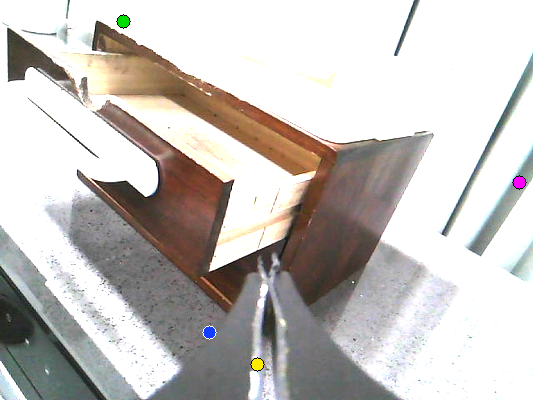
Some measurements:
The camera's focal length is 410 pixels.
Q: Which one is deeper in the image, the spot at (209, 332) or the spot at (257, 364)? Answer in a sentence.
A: That would be the spot at (209, 332).
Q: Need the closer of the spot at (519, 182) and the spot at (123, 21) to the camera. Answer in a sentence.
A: It looks like the spot at (123, 21) is nearer.
